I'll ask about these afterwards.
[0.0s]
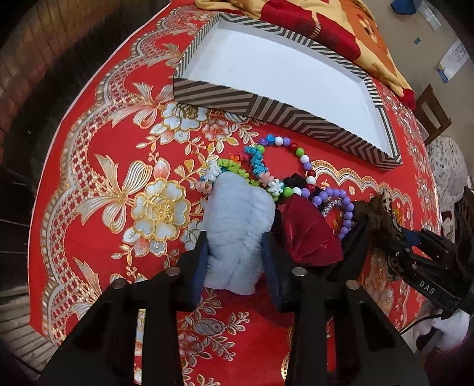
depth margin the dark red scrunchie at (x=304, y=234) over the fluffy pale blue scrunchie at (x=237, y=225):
2.3 cm
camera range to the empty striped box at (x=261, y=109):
16.6 cm
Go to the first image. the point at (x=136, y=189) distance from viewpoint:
14.4 cm
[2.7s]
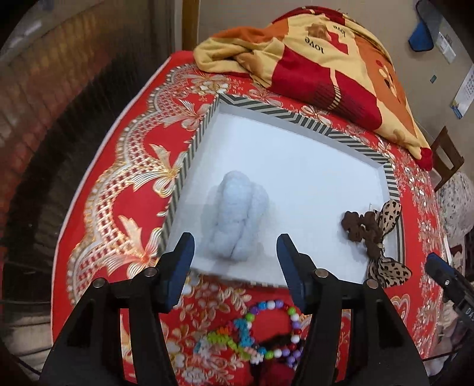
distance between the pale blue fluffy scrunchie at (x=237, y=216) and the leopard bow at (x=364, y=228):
17.9 cm
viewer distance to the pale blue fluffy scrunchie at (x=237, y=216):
15.8 cm
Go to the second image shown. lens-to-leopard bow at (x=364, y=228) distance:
19.8 cm
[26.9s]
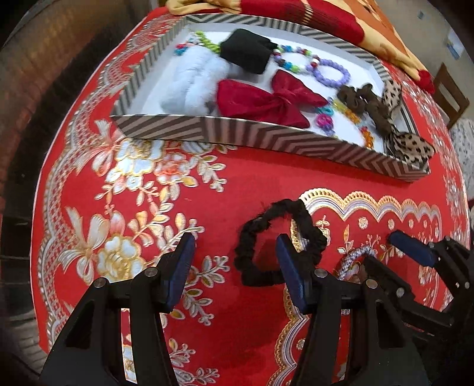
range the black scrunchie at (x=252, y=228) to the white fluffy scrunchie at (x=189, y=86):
11.7 cm
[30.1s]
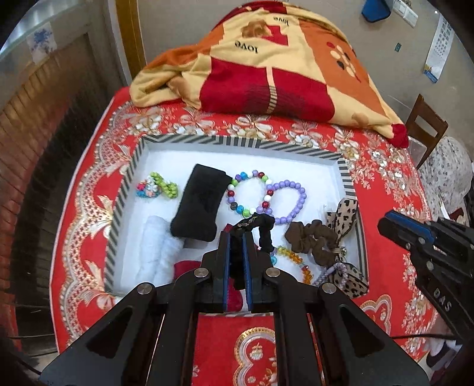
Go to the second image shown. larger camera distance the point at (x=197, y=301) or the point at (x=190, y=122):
The point at (x=190, y=122)
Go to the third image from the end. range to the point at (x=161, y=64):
44.9 cm
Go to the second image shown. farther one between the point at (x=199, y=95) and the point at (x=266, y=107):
The point at (x=199, y=95)
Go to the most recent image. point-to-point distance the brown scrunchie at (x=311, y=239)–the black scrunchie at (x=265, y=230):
10.5 cm
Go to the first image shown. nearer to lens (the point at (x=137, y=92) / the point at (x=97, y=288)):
The point at (x=97, y=288)
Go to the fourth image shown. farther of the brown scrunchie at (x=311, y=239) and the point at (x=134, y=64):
The point at (x=134, y=64)
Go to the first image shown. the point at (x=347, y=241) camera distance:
13.6 cm
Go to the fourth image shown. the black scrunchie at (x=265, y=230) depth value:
14.2 cm
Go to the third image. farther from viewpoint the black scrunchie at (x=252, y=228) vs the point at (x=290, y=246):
The black scrunchie at (x=252, y=228)
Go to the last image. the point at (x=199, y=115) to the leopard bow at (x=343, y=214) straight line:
29.9 cm
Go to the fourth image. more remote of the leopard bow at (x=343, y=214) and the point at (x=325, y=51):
The point at (x=325, y=51)
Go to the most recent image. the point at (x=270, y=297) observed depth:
6.8 cm
